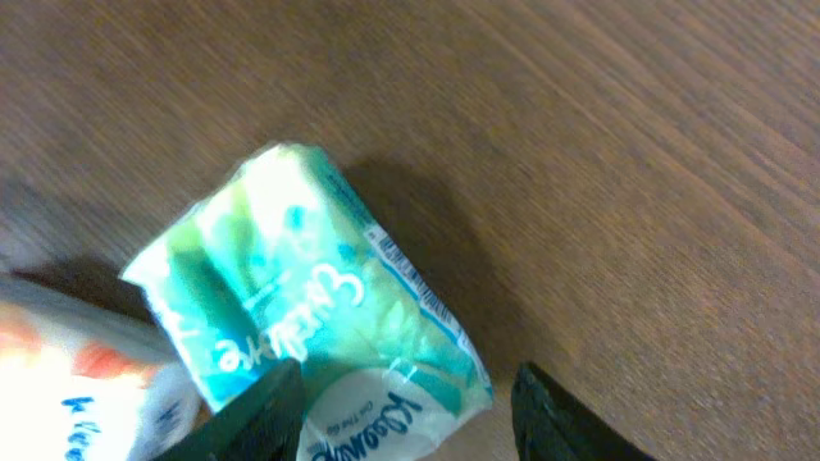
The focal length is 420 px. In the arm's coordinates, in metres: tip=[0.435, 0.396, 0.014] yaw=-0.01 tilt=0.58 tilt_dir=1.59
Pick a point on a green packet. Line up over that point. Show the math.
Green packet: at (277, 277)
Where the gripper would land: (405, 381)
Error right in the picture ≈ -0.027 m
Error up in the picture ≈ 0.024 m
Picture right, in the arm's axes = (cos(yaw), sin(yaw)) = (cos(-0.01), sin(-0.01)) = (1.000, -0.010)
Picture up, in the arm's axes = (-sin(yaw), cos(yaw)) = (0.010, 1.000)
Move = error right · picture right + error up · picture up = -0.027 · (1.000, -0.010) + 0.024 · (0.010, 1.000) = (-0.027, 0.024) m
Goal = tip + move = (0.435, 0.396) + (-0.027, 0.024) = (0.408, 0.420) m
Distance to move = √((-0.027)² + 0.024²) = 0.036 m
Already lined up (within 0.02 m)? 0.036 ≥ 0.02, so no
